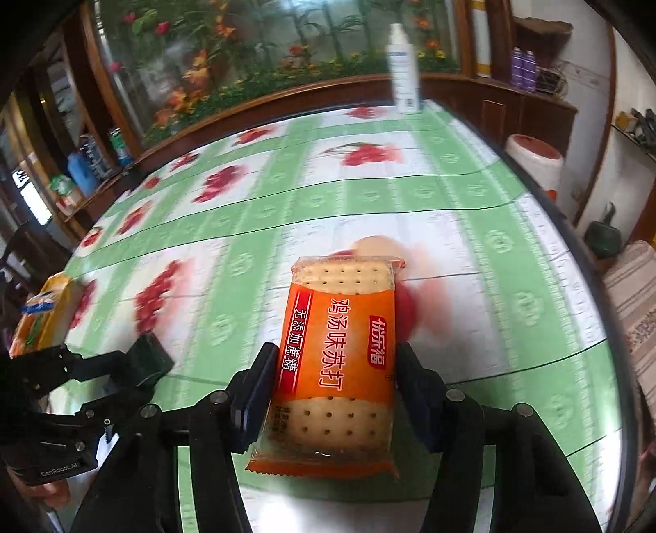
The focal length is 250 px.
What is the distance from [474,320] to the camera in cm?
13.0

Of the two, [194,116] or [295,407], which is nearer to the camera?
[295,407]

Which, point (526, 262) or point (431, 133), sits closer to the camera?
point (526, 262)

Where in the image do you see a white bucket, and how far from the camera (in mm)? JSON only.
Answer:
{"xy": [533, 160], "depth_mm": 641}

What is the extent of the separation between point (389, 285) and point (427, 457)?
0.309ft

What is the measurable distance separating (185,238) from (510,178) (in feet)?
1.114

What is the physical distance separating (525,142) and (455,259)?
3.455 feet

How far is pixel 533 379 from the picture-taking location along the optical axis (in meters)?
0.099

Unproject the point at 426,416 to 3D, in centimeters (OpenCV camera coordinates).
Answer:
(3.1, 4.6, 7.3)

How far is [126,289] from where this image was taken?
0.712ft

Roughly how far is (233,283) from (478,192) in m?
0.227

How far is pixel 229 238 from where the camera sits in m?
0.223

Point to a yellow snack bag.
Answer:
(41, 312)

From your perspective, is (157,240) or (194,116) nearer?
(157,240)

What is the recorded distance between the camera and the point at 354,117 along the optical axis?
14.95 inches

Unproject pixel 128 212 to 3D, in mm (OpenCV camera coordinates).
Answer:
(-425, -144, 377)

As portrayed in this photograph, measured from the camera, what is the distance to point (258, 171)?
0.987ft

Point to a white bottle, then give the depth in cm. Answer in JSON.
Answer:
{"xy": [404, 70], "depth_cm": 29.1}

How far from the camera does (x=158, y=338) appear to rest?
0.545 ft

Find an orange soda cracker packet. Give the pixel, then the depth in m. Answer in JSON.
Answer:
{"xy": [338, 357], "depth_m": 0.110}

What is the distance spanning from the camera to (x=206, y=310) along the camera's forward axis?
0.174 metres
